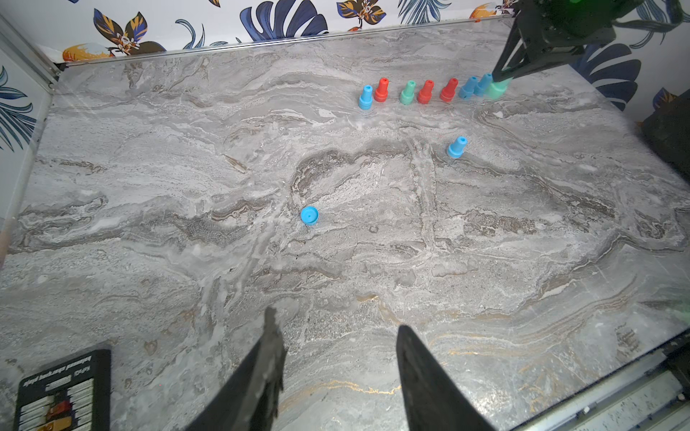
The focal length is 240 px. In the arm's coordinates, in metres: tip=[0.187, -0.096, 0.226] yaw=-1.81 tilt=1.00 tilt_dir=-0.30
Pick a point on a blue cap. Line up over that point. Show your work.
Blue cap: pixel (310, 214)
Going straight down, the gripper lands at: (323, 348)
Gap right in the picture ≈ -0.024 m
Gap up in the picture ≈ 0.161 m
Picture right, in the arm's axes = (cos(yaw), sin(yaw)) = (cos(-1.81), sin(-1.81)) = (-0.237, -0.972)
Picture up, in the arm's axes = (-sin(yaw), cos(yaw)) = (0.972, -0.237)
Move = gap right * picture right + gap up * picture up = -0.024 * (-0.237, -0.972) + 0.161 * (0.972, -0.237) = (0.162, -0.015) m
New position = tip + move = (0.187, -0.096) + (0.162, -0.015) = (0.349, -0.111) m
Length of the move = sqrt(0.162^2 + (-0.015)^2) = 0.163 m
Lined up already (within 0.02 m)? 0.163 >= 0.02, so no
